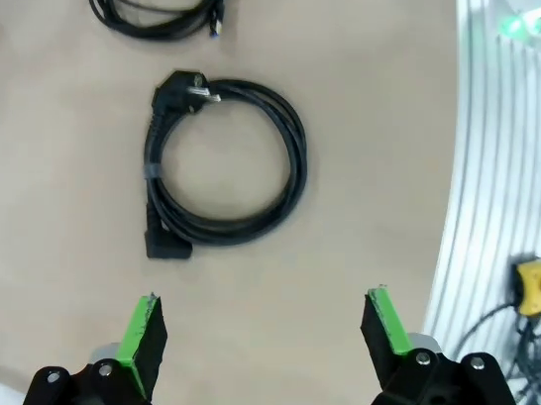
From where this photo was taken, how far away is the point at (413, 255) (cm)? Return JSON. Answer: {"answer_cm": 33.5}
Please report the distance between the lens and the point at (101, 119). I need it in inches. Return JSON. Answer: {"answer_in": 12.3}
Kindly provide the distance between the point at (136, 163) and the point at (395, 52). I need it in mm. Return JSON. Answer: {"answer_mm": 272}
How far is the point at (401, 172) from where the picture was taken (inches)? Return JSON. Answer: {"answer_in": 12.9}
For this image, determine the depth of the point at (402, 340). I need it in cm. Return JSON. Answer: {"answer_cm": 10.4}
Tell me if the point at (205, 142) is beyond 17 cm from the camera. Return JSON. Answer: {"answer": true}
